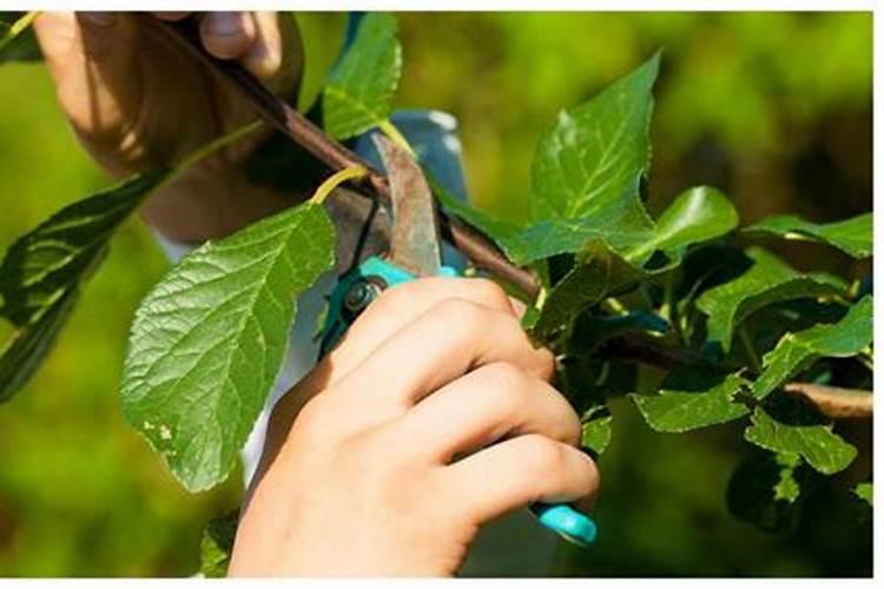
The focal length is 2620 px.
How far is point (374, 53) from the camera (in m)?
1.00
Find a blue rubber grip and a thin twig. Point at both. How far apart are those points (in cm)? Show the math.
Blue rubber grip: at (391, 277), depth ≈ 88.2 cm
Thin twig: at (456, 225), depth ≈ 91.5 cm
Offset across the image ≈ 2.9 cm
Depth offset = 91.5 − 88.2 = 3.3 cm
Distance = √(offset across the image² + depth offset²) = √(2.9² + 3.3²) = 4.4 cm
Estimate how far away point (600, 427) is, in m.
0.86
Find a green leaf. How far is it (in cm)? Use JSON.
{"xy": [219, 339], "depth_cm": 81.8}
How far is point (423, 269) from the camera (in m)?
0.89
